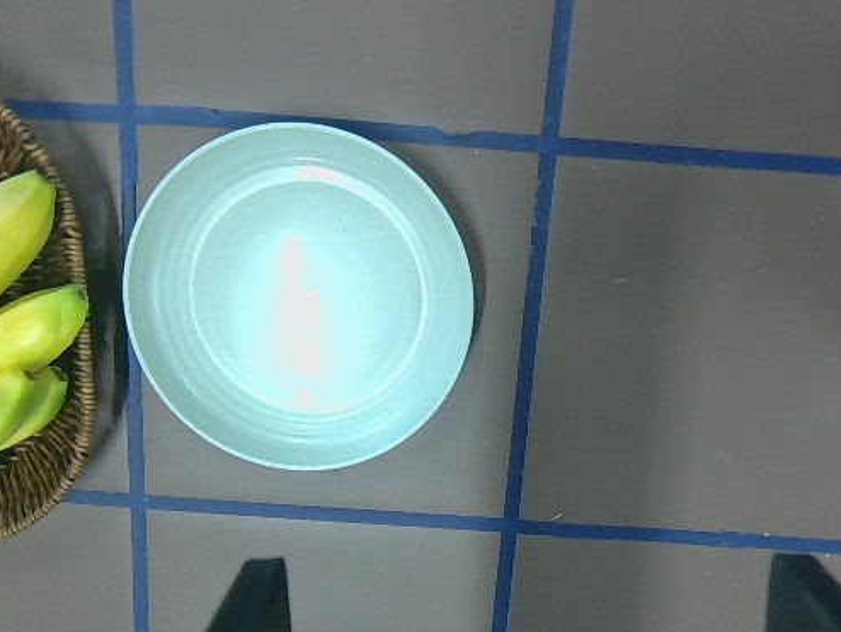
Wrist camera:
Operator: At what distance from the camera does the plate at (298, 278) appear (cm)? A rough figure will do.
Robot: 46
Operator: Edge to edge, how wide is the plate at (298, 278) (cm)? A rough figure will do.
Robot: 20
